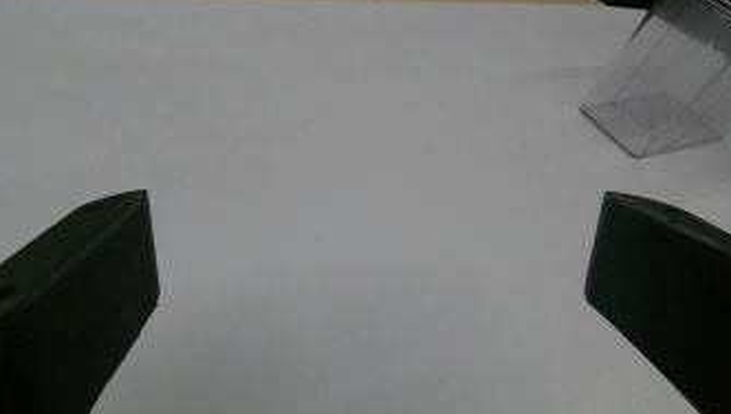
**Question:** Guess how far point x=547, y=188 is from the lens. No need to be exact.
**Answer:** 0.30 metres.

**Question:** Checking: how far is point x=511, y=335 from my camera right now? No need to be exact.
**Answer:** 0.22 metres.

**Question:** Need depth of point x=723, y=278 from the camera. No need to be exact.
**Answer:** 0.07 metres.

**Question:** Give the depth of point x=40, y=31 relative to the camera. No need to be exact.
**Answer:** 0.27 metres.

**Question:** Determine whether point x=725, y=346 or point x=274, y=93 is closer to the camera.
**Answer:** Point x=725, y=346.

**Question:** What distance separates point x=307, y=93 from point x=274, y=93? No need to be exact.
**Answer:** 0.02 metres.

